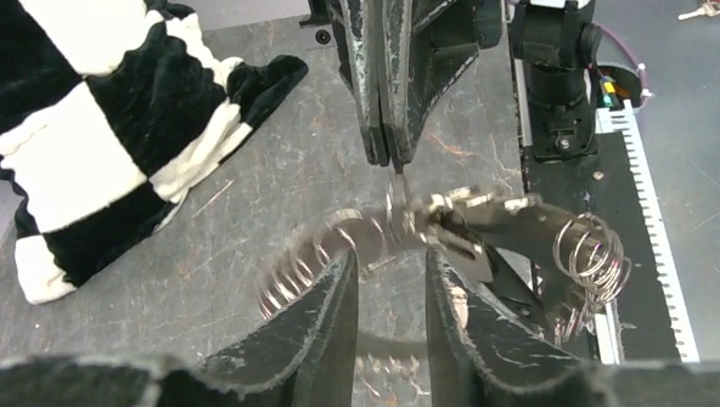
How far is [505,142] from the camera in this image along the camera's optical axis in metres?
0.614

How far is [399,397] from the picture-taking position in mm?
483

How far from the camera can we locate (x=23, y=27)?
59.0cm

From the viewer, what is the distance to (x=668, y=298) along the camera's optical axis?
0.460m

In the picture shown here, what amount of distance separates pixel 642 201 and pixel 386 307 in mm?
285

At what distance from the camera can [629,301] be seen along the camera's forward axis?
46.7cm

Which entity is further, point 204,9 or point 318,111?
point 204,9

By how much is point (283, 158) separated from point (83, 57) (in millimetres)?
255

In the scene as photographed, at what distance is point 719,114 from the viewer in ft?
1.813

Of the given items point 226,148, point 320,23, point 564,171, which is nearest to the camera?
point 320,23

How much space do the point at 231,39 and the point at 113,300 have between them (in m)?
0.479

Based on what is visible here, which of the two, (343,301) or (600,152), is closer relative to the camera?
(343,301)

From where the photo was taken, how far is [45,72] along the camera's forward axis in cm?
60.5

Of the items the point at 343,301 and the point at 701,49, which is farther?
the point at 701,49

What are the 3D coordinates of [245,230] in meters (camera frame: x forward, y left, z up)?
(0.648, 0.138, -0.032)

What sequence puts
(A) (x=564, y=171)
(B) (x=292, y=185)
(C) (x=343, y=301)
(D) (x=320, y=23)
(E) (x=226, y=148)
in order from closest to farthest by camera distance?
(C) (x=343, y=301)
(D) (x=320, y=23)
(A) (x=564, y=171)
(B) (x=292, y=185)
(E) (x=226, y=148)

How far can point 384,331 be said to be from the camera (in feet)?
1.718

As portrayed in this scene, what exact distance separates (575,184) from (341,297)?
1.655 ft

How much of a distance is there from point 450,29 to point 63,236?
588 millimetres

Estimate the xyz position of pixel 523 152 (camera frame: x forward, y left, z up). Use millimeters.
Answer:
(602, -191, 60)

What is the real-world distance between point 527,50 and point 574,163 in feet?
0.449

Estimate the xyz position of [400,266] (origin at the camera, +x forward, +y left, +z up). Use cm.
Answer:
(55.8, -4.4, -6.7)

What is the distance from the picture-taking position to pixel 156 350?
58.5 centimetres
